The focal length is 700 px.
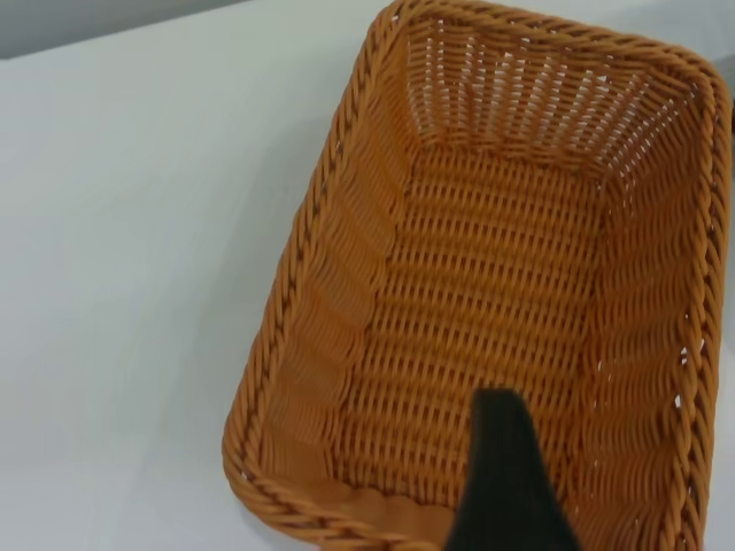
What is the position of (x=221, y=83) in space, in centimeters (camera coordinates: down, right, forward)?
(-15.6, -12.0, 54.9)

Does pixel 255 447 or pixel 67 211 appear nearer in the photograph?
pixel 255 447

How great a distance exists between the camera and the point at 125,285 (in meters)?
0.477

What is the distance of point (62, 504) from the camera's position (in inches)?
16.55

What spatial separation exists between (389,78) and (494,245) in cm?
13.1

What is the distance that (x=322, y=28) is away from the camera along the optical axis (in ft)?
1.872

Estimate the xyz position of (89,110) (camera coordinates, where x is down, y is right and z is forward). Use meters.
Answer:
(-0.132, -0.218, 0.540)

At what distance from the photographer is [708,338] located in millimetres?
344

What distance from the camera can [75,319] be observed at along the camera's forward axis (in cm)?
46.6

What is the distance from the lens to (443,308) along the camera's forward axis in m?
0.464

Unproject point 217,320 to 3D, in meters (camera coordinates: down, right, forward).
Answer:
(0.024, -0.105, 0.469)

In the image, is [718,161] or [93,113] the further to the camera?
[93,113]

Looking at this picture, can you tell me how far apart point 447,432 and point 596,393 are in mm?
94

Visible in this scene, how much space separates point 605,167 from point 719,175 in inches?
4.59

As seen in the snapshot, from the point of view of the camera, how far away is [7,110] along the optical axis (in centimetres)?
54.0

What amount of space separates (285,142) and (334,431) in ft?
0.730

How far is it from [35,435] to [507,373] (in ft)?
0.965

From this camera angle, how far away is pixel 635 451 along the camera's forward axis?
0.361 meters

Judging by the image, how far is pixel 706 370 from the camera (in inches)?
13.25

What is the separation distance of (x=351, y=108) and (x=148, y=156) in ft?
0.598

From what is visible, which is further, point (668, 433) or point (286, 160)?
point (286, 160)
